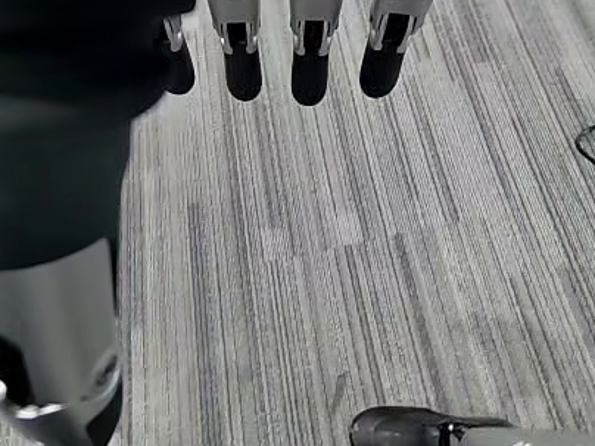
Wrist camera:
1. What's the distance to the spot at x=382, y=379 from the camera position?
56.4 centimetres
2. If you measured from the camera, would the spot at x=448, y=287 or the spot at x=94, y=250 be closer?
The spot at x=94, y=250
3. At what distance from the camera does the spot at x=240, y=404 appear?
57.8 centimetres
4. Please tell me whether the spot at x=536, y=52 or the spot at x=120, y=405 is farther from the camera.
The spot at x=536, y=52
5. Quick sanity check: the spot at x=488, y=106 more than 37 centimetres out from the camera? Write 1 for yes and 0 for no.
1
